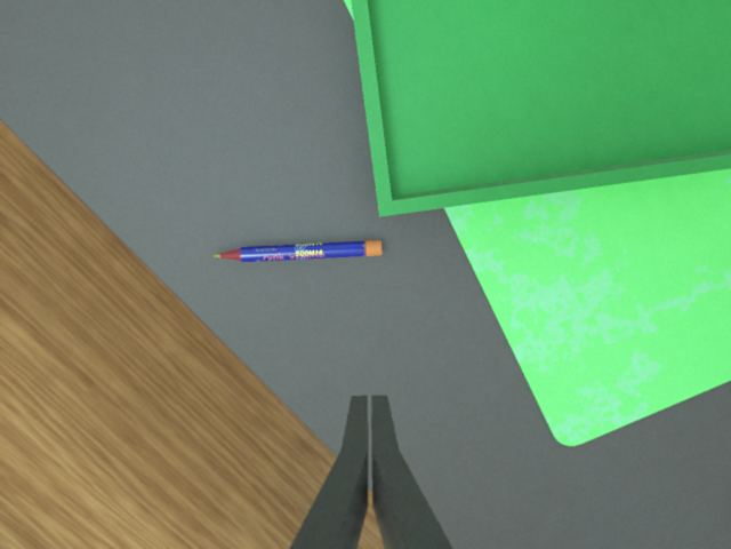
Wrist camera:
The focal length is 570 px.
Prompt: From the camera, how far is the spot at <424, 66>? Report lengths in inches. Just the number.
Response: 11.5

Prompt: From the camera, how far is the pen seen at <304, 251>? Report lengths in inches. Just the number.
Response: 12.5

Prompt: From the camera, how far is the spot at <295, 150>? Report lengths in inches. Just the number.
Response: 12.2

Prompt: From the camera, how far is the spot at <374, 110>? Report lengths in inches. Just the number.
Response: 11.3

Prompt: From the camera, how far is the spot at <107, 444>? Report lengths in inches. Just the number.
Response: 18.8

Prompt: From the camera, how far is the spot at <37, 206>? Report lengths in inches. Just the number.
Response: 24.1

